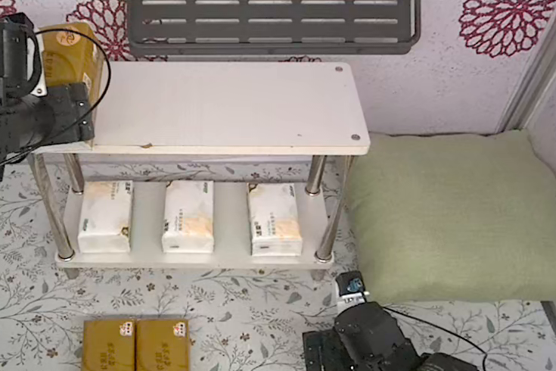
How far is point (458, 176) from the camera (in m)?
1.03
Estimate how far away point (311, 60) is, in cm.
110.4
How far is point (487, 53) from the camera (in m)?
1.09
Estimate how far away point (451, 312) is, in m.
1.01
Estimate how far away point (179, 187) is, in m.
1.04
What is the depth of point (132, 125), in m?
0.81
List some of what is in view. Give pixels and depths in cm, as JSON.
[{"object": "green cushion", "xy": [433, 218], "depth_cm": 98.4}]
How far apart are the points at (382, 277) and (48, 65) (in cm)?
63.1
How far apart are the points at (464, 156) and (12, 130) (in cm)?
92.9
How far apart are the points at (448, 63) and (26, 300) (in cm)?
93.1
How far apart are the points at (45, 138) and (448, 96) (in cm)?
88.1
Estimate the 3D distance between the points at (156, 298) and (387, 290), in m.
0.40
